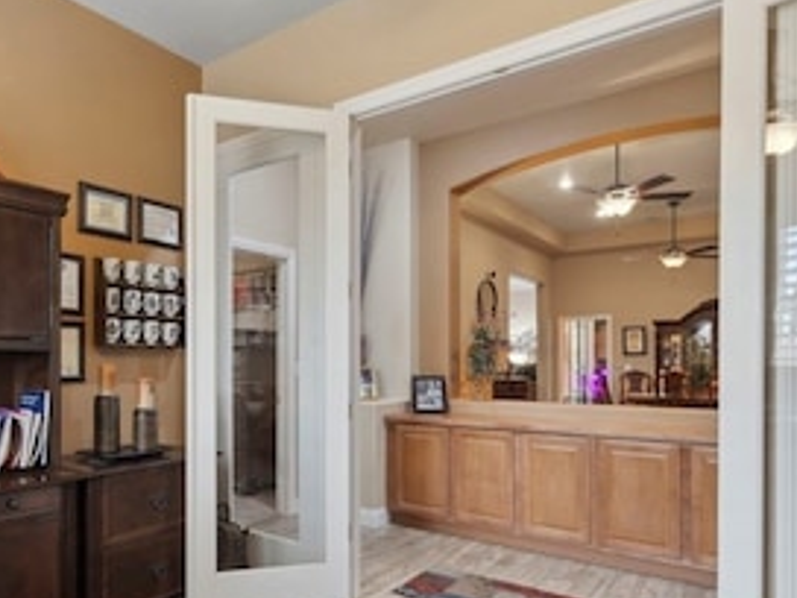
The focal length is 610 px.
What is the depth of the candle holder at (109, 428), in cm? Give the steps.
Edge pixels: (107, 392), (107, 457)
Real size ≈ 30.0 cm
Size in pixels = 457 - 392 = 65 px
Distance = focal length × real size / size in pixels = 610 × 30.0 / 65 = 281.5 cm
